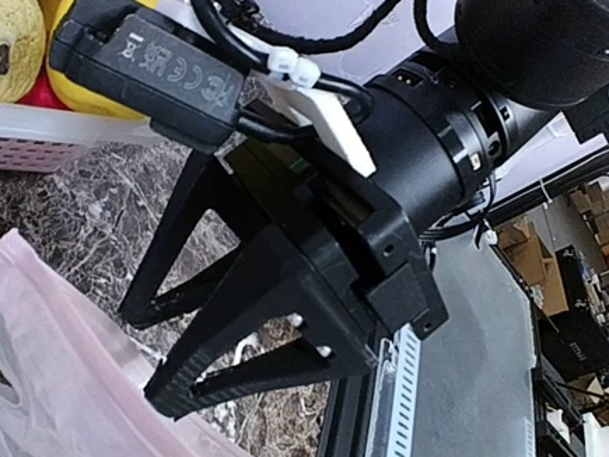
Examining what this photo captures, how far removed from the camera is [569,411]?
2.823 feet

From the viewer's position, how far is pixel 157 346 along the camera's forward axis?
299mm

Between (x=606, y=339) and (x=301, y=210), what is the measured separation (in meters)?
4.04

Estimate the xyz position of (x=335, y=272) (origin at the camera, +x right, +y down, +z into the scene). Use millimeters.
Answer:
(8, 12, 131)

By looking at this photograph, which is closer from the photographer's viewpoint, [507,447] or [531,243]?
[507,447]

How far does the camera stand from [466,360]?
614 mm

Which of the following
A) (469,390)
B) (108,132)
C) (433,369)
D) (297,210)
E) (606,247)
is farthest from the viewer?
(606,247)

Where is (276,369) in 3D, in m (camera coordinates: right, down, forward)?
(-0.010, 0.049, 0.162)

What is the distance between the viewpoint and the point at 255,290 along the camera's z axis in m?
0.13

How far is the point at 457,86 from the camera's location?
0.522 ft

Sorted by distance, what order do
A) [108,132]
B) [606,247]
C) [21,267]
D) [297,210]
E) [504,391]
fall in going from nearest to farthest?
[297,210] → [108,132] → [21,267] → [504,391] → [606,247]

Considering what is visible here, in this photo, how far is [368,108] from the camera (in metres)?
0.16

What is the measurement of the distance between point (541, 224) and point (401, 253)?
12.787 ft

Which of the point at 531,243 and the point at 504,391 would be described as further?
the point at 531,243

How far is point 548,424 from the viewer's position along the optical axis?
75.2 centimetres

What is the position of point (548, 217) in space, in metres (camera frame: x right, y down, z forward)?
(2.143, -0.097, 3.864)

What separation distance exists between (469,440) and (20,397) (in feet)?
1.69

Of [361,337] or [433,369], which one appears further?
[433,369]

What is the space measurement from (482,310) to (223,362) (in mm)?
528

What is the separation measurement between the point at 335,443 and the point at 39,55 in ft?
1.16

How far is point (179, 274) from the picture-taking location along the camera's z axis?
0.34m

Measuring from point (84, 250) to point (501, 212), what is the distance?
743 millimetres

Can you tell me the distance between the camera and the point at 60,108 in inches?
8.35
